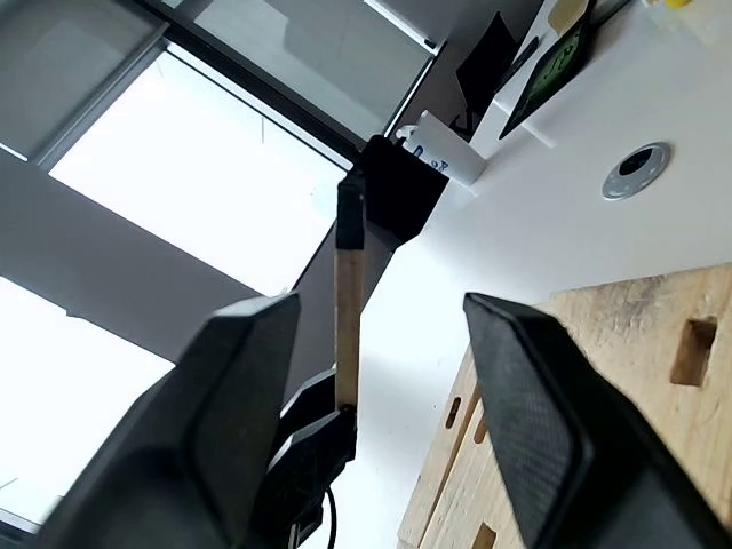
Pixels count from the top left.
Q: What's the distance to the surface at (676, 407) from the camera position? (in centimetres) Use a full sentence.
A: The depth of the surface at (676, 407) is 15.6 centimetres.
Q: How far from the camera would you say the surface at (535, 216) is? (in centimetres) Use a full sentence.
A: The distance between the lens and the surface at (535, 216) is 41.8 centimetres.
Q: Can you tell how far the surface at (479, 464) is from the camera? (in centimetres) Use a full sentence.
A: In this image, the depth of the surface at (479, 464) is roughly 25.1 centimetres.
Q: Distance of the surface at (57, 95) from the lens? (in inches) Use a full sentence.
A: From the viewpoint of this photo, the surface at (57, 95) is 65.0 inches away.
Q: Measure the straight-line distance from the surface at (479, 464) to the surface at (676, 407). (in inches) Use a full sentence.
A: Taking depth into account, the surface at (479, 464) and the surface at (676, 407) are 5.3 inches apart.
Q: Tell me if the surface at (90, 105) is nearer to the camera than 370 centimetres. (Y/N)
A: Y.
